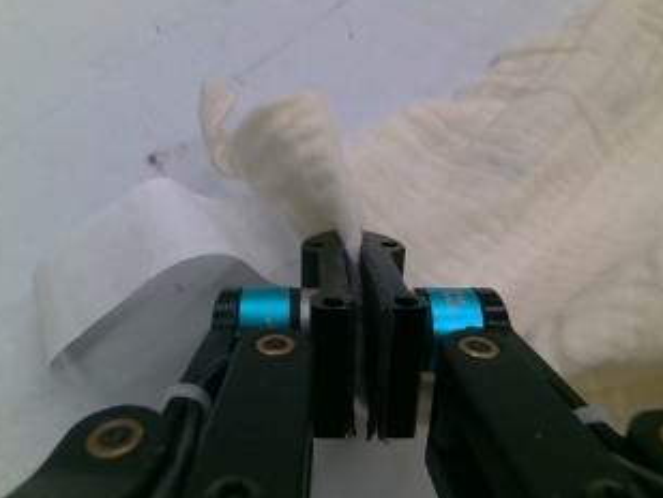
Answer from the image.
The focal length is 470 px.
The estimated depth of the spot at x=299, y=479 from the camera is 48 mm.
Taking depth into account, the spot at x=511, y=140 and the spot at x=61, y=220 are 138 mm apart.
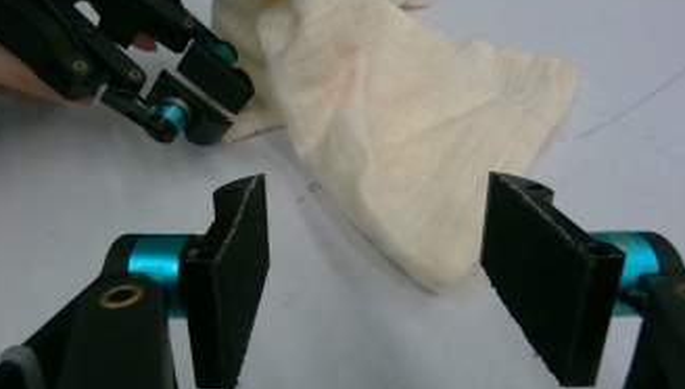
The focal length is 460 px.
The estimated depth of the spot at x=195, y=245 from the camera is 77 mm.
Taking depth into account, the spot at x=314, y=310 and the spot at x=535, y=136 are 135 mm apart.
